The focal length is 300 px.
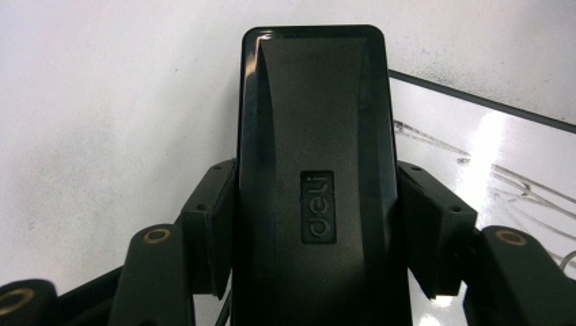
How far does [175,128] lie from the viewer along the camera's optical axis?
0.140 meters

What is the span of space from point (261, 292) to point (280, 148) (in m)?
0.038

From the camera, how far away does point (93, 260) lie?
130mm

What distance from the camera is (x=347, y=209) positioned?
0.258 ft

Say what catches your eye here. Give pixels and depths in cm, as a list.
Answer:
- black eraser block (315, 169): 8.2 cm

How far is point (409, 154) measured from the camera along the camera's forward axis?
120mm

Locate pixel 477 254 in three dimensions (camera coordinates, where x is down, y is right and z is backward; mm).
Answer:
(19, 39, -61)

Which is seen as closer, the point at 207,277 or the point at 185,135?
the point at 207,277

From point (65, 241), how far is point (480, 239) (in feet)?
0.525

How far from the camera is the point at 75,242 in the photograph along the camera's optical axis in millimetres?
133

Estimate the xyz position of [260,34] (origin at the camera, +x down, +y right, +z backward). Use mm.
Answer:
(-40, -9, -92)

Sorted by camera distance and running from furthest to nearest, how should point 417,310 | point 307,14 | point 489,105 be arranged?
1. point 307,14
2. point 489,105
3. point 417,310

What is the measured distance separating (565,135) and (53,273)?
0.222 meters

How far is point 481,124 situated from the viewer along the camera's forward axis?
0.392 feet

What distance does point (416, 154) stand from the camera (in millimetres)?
120

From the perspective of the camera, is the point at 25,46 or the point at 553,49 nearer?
the point at 553,49

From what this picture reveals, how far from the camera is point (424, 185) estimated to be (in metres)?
0.075

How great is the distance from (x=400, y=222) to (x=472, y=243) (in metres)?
0.018
